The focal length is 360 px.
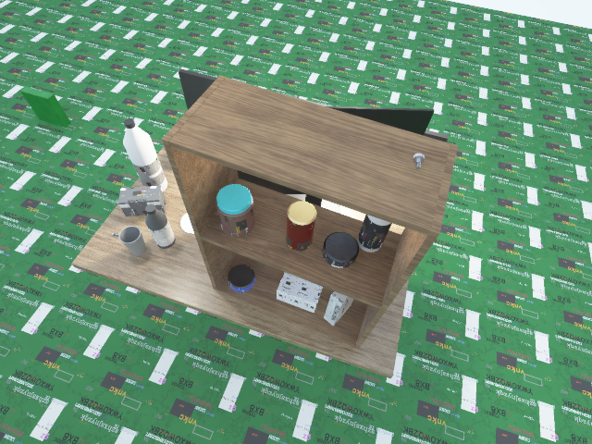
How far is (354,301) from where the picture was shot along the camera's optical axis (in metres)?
1.144

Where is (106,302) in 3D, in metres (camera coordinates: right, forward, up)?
(-1.062, 2.013, -0.449)

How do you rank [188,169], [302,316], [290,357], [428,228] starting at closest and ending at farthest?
[428,228] < [188,169] < [302,316] < [290,357]

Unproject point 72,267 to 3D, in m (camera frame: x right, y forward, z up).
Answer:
(-1.322, 2.120, -0.271)

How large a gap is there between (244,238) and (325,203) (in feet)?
1.777

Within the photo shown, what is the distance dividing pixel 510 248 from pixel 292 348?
1.564m

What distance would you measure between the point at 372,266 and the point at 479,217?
1948 millimetres

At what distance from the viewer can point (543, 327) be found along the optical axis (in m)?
2.048

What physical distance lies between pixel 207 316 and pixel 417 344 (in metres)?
1.166

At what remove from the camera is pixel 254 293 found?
3.748ft

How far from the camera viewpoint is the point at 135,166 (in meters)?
1.245

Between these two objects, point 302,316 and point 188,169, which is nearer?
point 188,169

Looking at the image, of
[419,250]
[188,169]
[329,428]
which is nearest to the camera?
[419,250]

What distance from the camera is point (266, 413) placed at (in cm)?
173.8

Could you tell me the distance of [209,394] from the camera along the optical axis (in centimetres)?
177.2

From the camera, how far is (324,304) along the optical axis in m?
1.132

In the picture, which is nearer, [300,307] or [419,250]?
[419,250]

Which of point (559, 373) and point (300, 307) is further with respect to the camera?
point (559, 373)

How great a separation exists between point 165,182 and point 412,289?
1.530m

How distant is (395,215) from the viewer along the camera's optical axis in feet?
1.843

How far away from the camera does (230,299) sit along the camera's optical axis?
1143 mm

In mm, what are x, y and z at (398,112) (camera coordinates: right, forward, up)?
(277, 970, 297)

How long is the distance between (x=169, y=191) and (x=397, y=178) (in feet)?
3.320
